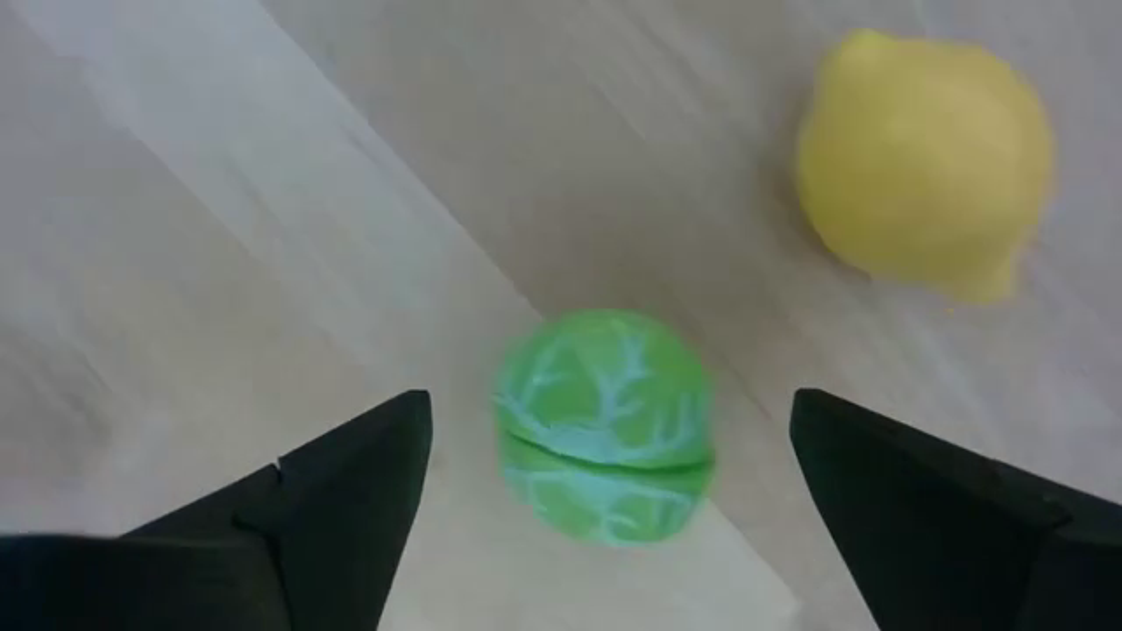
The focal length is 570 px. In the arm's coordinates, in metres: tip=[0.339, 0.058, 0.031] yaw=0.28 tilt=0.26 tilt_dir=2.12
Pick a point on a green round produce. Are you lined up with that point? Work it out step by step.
Green round produce: at (605, 384)
Spot straight below the gripper: (618, 419)
Offset right in the picture ≈ -0.002 m
Offset up in the picture ≈ 0.006 m
Picture right, in the arm's axes = (cos(yaw), sin(yaw)) = (cos(0.28), sin(0.28)) = (0.961, 0.276)
Picture up, in the arm's axes = (-sin(yaw), cos(yaw)) = (-0.276, 0.961)
Move = offset right × picture right + offset up × picture up = -0.002 × (0.961, 0.276) + 0.006 × (-0.276, 0.961) = (-0.004, 0.005) m
Goal = tip + move = (0.339, 0.058) + (-0.004, 0.005) = (0.335, 0.063) m
Distance to move = √((-0.004)² + 0.005²) = 0.006 m
Lined up (within 0.02 m)? 0.006 < 0.02, so yes
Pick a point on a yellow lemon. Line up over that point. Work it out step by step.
Yellow lemon: at (924, 141)
Spot straight below the gripper: (618, 419)
Offset right in the picture ≈ 0.055 m
Offset up in the picture ≈ 0.052 m
Picture right, in the arm's axes = (cos(yaw), sin(yaw)) = (cos(0.28), sin(0.28)) = (0.961, 0.276)
Picture up, in the arm's axes = (-sin(yaw), cos(yaw)) = (-0.276, 0.961)
Move = offset right × picture right + offset up × picture up = 0.055 × (0.961, 0.276) + 0.052 × (-0.276, 0.961) = (0.039, 0.065) m
Goal = tip + move = (0.339, 0.058) + (0.039, 0.065) = (0.378, 0.123) m
Distance to move = √(0.039² + 0.065²) = 0.076 m
Lined up before moving (within 0.02 m)? 0.076 ≥ 0.02, so no
